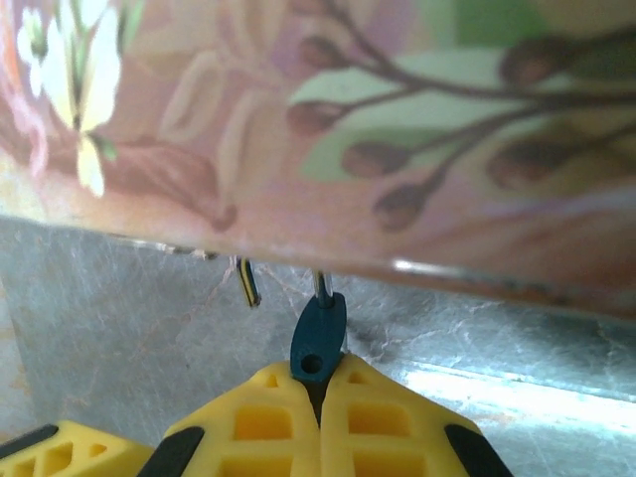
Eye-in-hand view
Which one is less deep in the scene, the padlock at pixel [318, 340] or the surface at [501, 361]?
The padlock at pixel [318, 340].

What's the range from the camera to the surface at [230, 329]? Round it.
Approx. 19 cm.

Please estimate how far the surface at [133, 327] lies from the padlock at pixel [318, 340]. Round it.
Approx. 21 cm.

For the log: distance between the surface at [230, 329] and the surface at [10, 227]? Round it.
Approx. 35 cm.

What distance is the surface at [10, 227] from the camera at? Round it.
Approx. 39 cm.

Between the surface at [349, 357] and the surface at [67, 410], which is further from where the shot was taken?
The surface at [67, 410].

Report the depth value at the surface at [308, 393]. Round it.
Approx. 8 cm.

